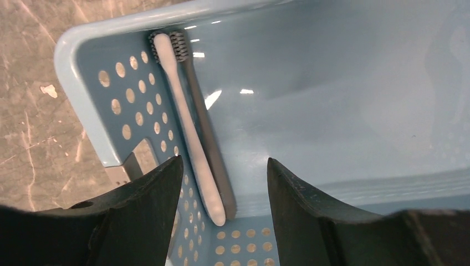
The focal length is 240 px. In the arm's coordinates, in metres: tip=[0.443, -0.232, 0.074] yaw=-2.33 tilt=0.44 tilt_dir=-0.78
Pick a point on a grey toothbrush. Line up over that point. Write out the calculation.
Grey toothbrush: at (204, 123)
Going straight down, the gripper lands at: (226, 126)
Gap right in the image ≈ -0.018 m
Gap up in the image ≈ 0.004 m
Image right, in the arm's axes = (cos(yaw), sin(yaw)) = (cos(-2.33), sin(-2.33)) = (-0.688, -0.725)
Image up, in the arm's axes = (-sin(yaw), cos(yaw)) = (0.725, -0.688)
Move = gap right × image right + gap up × image up = -0.018 × (-0.688, -0.725) + 0.004 × (0.725, -0.688) = (0.015, 0.010) m
Target = tip + move = (0.443, -0.232) + (0.015, 0.010) = (0.458, -0.222) m
Length of the move = √(0.015² + 0.010²) = 0.018 m
Lined up to begin with (within 0.02 m)? 0.018 < 0.02, so yes
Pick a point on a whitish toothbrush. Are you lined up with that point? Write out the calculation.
Whitish toothbrush: at (185, 127)
Going straight down, the gripper lands at: (226, 126)
Gap right in the image ≈ -0.030 m
Gap up in the image ≈ 0.006 m
Image right, in the arm's axes = (cos(yaw), sin(yaw)) = (cos(-2.33), sin(-2.33)) = (-0.688, -0.725)
Image up, in the arm's axes = (-sin(yaw), cos(yaw)) = (0.725, -0.688)
Move = gap right × image right + gap up × image up = -0.030 × (-0.688, -0.725) + 0.006 × (0.725, -0.688) = (0.025, 0.018) m
Target = tip + move = (0.443, -0.232) + (0.025, 0.018) = (0.468, -0.214) m
Length of the move = √(0.025² + 0.018²) = 0.031 m
Lined up (within 0.02 m)? 0.031 ≥ 0.02, so no
